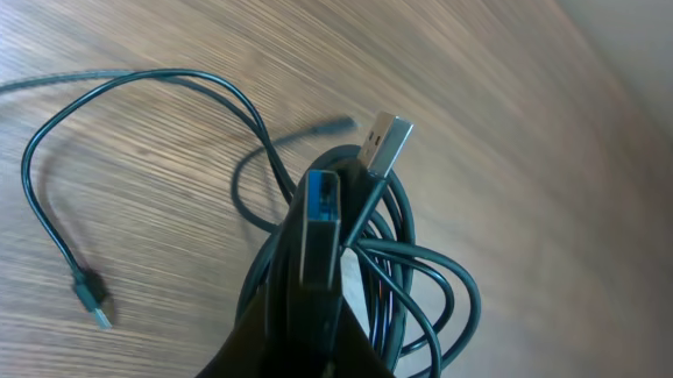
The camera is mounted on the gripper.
Q: What's the distance from my viewpoint to the small plug at x=89, y=286? Tell me briefly.
A: About 19.2 centimeters.
Q: how long is the small plug at x=89, y=286 actually, not in the image
Tell me briefly.
A: 2.8 centimeters, roughly.
